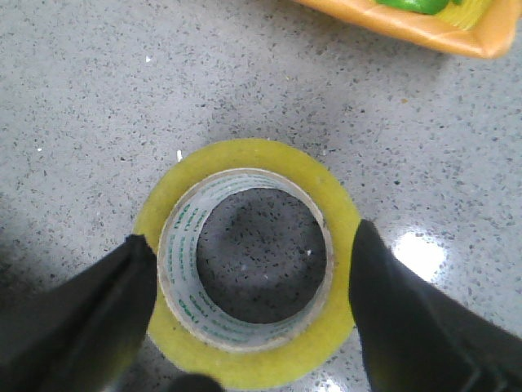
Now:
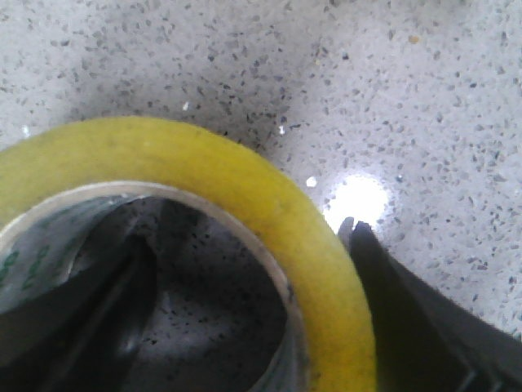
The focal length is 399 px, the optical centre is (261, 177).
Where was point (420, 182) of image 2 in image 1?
[409, 184]
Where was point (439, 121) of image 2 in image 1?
[420, 148]
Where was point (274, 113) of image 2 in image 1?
[320, 143]
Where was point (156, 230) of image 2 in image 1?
[249, 210]
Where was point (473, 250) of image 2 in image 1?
[445, 226]
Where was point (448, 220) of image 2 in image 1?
[428, 208]
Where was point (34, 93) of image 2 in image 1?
[185, 132]
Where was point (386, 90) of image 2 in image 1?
[387, 129]
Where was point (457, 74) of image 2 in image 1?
[431, 120]
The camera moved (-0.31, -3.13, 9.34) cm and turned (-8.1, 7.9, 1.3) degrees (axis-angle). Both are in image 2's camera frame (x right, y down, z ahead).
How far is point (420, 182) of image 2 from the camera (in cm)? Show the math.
Same point in image 1: (409, 184)
Lens distortion: small
Without the rotation = (409, 184) rotated by (8.1, -7.9, -1.3) degrees = (349, 125)
Disparity in x = 349 - 420 = -71 px
Pixels from centre = 349 - 261 = 88 px
Depth = (focal length * move right - pixels from centre * move ahead) / disparity = (399 * (-0.31) - 88 * 9.34) / (-71) = (-123.69 - 821.92) / (-71) = -945.61 / (-71) = 13.3 cm
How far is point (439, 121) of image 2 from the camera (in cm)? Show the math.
Same point in image 1: (420, 148)
Lens distortion: small
Without the rotation = (420, 148) rotated by (8.1, -7.9, -1.3) degrees = (360, 90)
Disparity in x = 360 - 439 = -79 px
Pixels from centre = 360 - 261 = 99 px
Depth = (focal length * move right - pixels from centre * move ahead) / disparity = (399 * (-0.31) - 99 * 9.34) / (-79) = (-123.69 - 924.66) / (-79) = -1048.35 / (-79) = 13.3 cm
